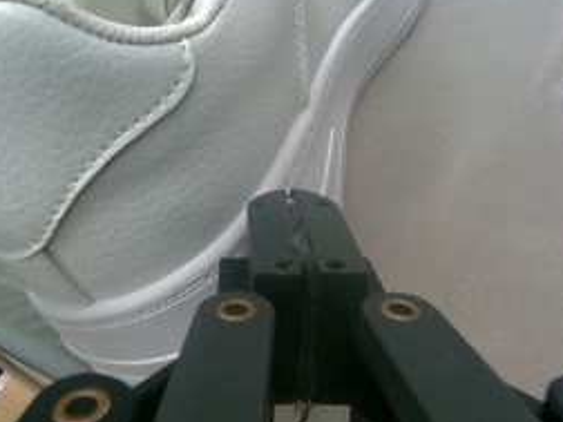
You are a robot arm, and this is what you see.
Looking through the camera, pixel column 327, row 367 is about 8.3cm away.
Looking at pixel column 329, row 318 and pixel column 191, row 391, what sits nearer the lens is pixel column 191, row 391.
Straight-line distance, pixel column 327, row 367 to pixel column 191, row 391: 3.2cm.
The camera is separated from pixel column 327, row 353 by 8.3cm.
